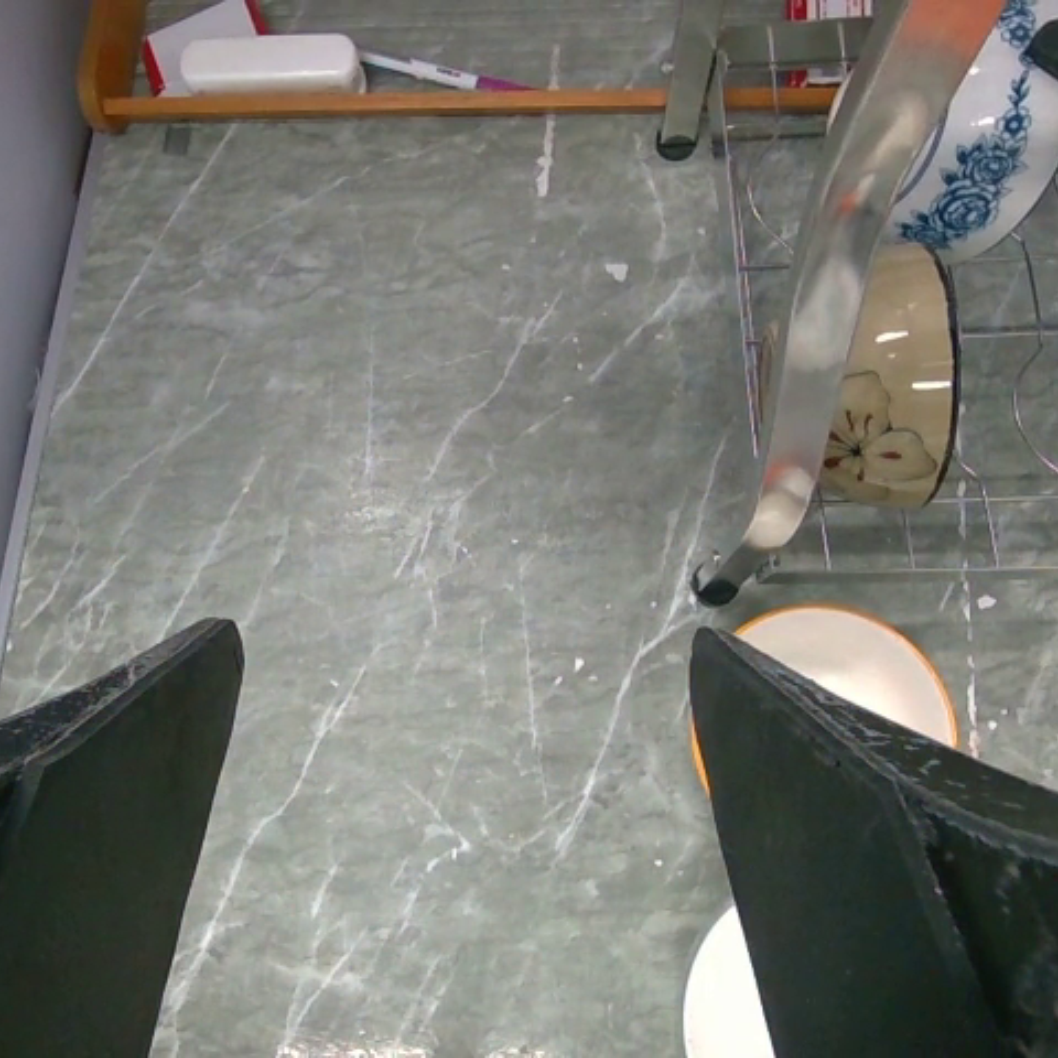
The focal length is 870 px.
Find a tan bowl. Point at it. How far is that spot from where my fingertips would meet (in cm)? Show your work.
Where the fingertips would meet: at (476, 644), depth ≈ 14.9 cm
Tan bowl: at (895, 417), depth ≈ 32.6 cm
Ahead = object depth - fingertip depth = 32.6 - 14.9 = 17.7 cm
Right of the fingertips ≈ 16.1 cm
Down from the fingertips ≈ -6.4 cm
Distance = sqrt(ahead^2 + right^2 + down^2) = sqrt(17.7^2 + 16.1^2 + (-6.4)^2) = 24.8 cm
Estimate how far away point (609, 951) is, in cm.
40.8
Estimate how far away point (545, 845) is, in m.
0.421
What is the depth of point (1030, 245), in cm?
46.9
